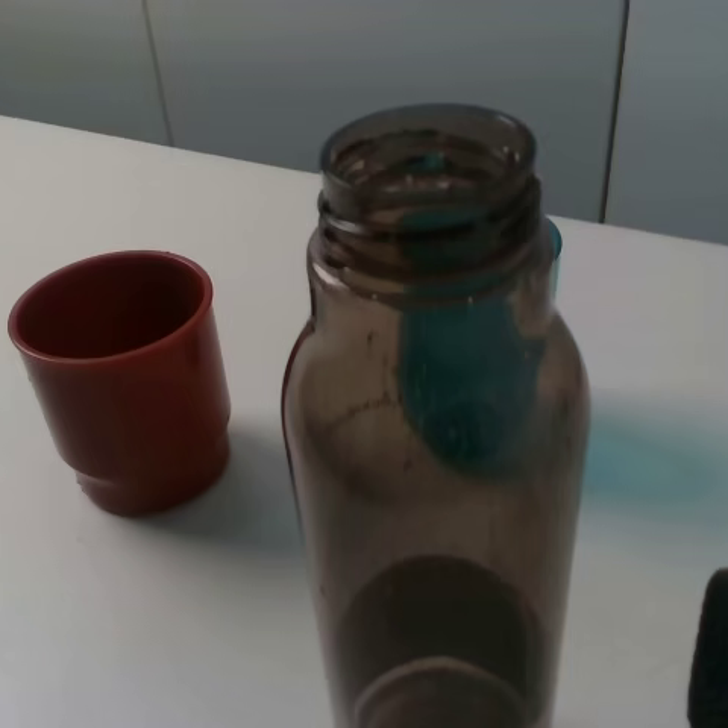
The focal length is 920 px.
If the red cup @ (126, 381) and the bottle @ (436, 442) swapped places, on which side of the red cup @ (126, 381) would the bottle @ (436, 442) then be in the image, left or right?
left
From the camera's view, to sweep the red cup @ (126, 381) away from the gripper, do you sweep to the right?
no
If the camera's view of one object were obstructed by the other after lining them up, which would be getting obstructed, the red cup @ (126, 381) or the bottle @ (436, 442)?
the red cup
